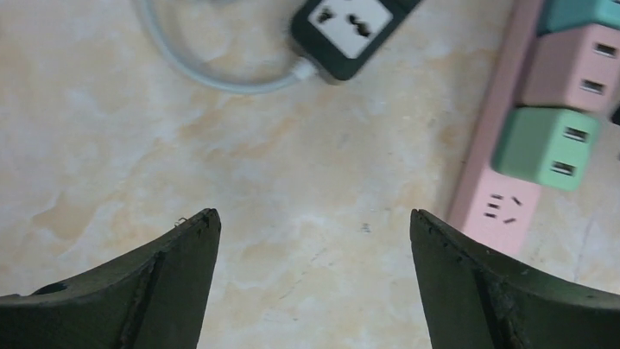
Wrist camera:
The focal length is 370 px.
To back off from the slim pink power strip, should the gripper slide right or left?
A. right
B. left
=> B. left
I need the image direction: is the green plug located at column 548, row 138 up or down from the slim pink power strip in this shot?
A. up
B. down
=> A. up
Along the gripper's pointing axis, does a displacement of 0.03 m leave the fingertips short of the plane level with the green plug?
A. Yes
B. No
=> A. Yes
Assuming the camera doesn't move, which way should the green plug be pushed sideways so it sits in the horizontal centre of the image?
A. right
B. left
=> B. left
